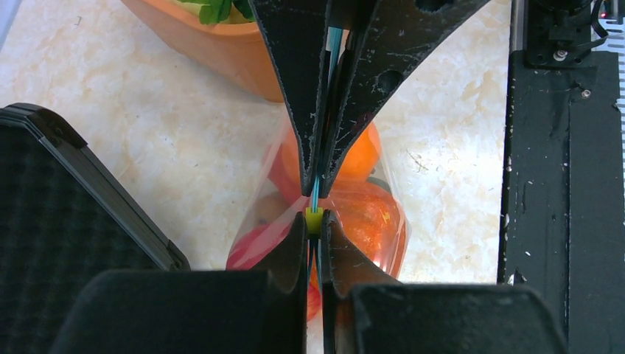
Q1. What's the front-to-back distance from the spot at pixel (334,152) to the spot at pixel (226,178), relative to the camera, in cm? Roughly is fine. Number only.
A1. 26

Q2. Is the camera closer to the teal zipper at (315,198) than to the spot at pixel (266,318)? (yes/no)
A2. No.

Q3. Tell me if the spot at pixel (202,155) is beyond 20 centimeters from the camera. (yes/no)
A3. Yes.

